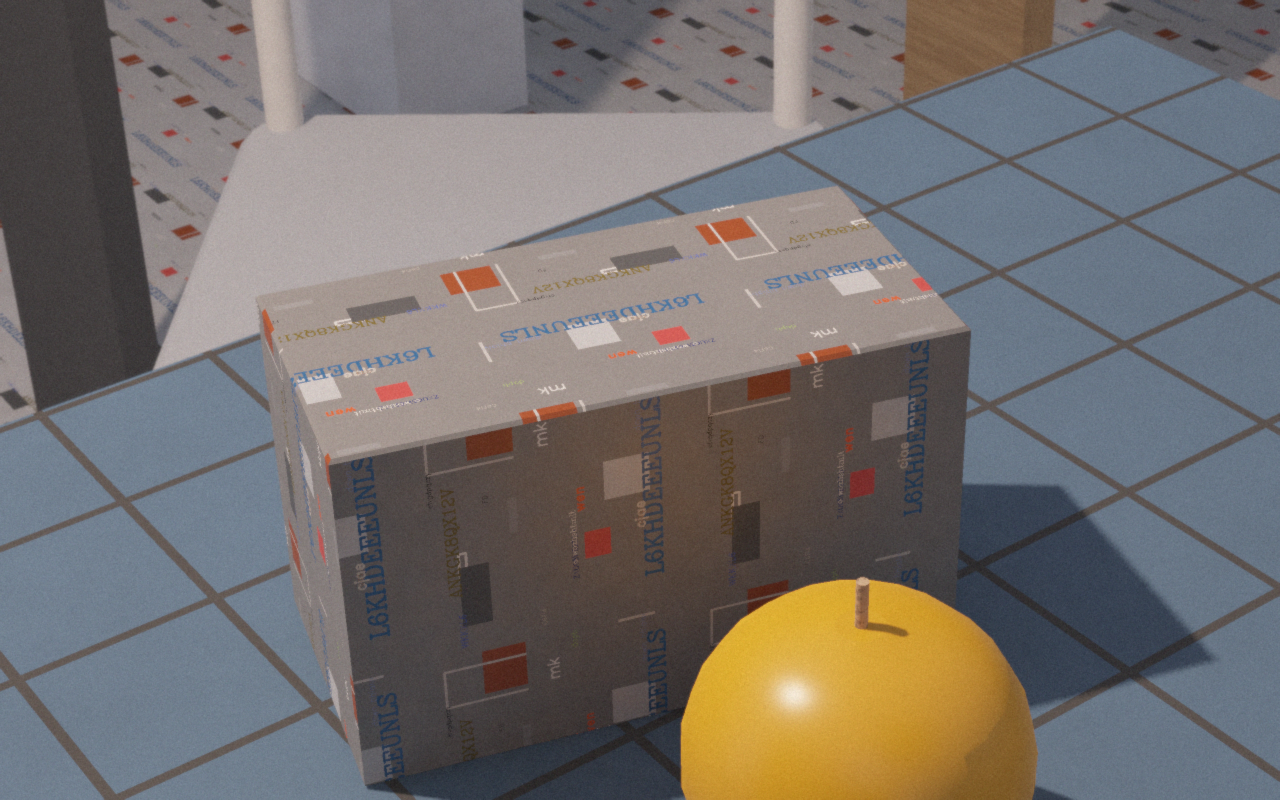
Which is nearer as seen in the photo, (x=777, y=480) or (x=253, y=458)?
(x=777, y=480)

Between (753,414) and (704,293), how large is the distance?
35mm

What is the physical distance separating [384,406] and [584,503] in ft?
0.148

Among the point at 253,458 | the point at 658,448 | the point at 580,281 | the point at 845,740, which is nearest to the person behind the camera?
the point at 845,740

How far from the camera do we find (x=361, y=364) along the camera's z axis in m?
0.490

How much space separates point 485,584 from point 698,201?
259mm

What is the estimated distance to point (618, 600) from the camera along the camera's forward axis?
19.77 inches

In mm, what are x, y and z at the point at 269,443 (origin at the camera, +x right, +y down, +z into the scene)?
(-95, 11, 617)

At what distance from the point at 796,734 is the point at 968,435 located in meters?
0.194

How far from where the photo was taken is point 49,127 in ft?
6.148

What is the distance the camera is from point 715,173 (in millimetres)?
738

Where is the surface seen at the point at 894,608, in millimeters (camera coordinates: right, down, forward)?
(48, 39, 451)

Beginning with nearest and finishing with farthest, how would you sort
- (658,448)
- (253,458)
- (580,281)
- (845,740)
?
(845,740) → (658,448) → (580,281) → (253,458)

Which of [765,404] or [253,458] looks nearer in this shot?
[765,404]

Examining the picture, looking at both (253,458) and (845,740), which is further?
(253,458)

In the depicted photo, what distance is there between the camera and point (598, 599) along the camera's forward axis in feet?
1.641

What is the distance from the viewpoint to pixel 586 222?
71.3cm

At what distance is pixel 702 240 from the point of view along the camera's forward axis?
53.0 centimetres

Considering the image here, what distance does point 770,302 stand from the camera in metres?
0.507

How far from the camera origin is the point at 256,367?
64.9 cm

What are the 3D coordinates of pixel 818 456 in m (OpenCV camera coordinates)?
(0.037, 0.012, 0.500)

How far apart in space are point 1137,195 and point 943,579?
229 mm

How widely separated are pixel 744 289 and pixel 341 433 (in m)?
0.096
